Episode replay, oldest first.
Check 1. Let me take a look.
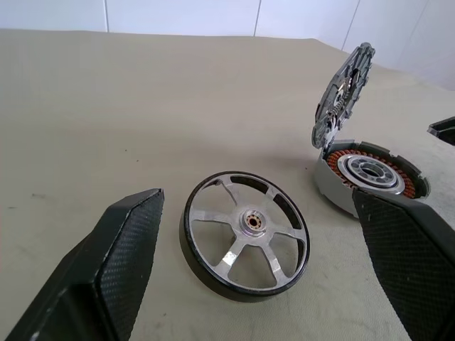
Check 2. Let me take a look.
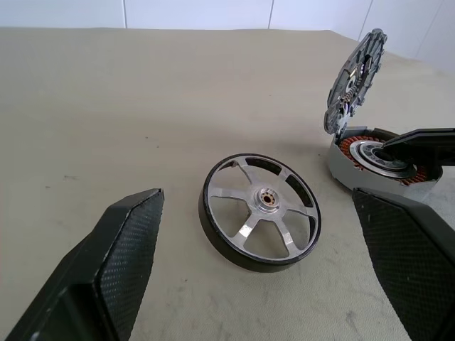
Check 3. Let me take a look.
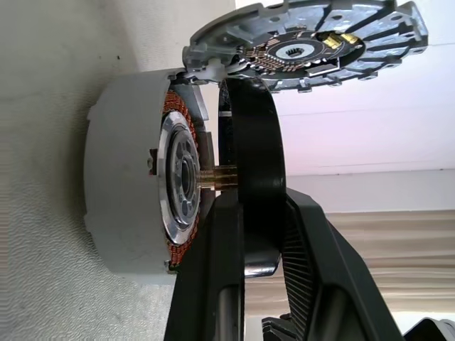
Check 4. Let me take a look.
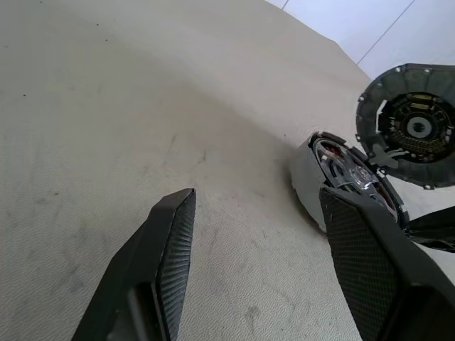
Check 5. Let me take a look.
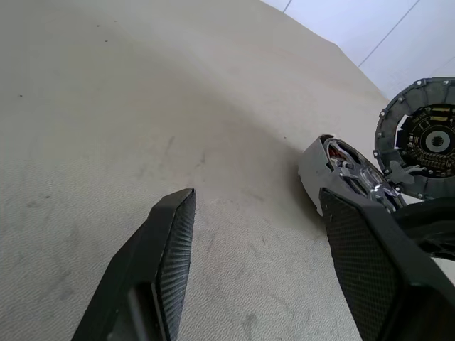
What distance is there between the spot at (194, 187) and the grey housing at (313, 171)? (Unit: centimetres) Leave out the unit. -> 8.9
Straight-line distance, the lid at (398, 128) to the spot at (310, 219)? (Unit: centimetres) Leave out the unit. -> 8.9
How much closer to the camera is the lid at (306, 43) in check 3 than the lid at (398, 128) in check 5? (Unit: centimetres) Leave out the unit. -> 8.7
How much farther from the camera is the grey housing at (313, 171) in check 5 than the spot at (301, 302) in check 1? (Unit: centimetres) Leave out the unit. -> 2.8
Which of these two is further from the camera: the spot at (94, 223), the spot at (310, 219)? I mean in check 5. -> spot at (310, 219)
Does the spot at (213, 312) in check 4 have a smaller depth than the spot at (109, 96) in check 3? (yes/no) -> no
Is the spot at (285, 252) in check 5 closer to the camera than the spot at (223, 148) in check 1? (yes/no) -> yes
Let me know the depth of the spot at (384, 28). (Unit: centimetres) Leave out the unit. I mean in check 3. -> 8.7
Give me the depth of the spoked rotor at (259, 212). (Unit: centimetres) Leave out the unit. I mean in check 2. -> 18.3
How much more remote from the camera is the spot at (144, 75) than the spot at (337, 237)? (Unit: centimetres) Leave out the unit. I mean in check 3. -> 3.5
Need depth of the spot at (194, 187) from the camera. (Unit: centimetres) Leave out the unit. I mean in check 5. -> 15.7
